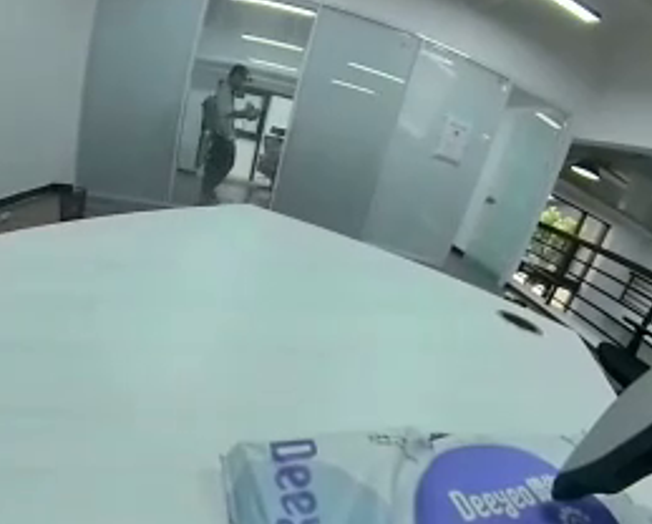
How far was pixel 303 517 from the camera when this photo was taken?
3.80 inches

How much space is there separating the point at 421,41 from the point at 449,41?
31.6 centimetres

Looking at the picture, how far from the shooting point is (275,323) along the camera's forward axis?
0.853 ft

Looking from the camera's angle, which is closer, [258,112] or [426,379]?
[426,379]

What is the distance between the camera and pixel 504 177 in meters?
4.890

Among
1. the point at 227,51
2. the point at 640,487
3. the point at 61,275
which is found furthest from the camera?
the point at 227,51

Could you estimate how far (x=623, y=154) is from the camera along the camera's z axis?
3.956 metres

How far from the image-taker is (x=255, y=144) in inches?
167.06

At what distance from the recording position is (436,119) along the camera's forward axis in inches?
165.89

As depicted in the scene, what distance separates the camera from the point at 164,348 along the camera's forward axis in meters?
0.196

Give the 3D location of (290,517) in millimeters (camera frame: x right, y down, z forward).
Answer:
(-11, 76, 96)

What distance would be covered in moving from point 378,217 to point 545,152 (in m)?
2.341

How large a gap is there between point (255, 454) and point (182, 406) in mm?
55

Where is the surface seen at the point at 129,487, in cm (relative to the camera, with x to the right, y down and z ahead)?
(-7.1, 7.4, 10.7)

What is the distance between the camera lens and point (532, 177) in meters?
4.640

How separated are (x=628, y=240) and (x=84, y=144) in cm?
635.6

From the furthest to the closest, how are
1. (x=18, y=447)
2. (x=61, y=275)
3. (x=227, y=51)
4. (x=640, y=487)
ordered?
(x=227, y=51) > (x=61, y=275) > (x=640, y=487) > (x=18, y=447)

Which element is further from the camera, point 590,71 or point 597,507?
point 590,71

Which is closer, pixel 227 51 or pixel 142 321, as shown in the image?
pixel 142 321

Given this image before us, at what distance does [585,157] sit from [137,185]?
5494mm

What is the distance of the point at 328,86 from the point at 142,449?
4.354 m

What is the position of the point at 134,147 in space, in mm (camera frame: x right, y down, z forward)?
(-1980, -1290, 3932)

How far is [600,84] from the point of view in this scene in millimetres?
4239
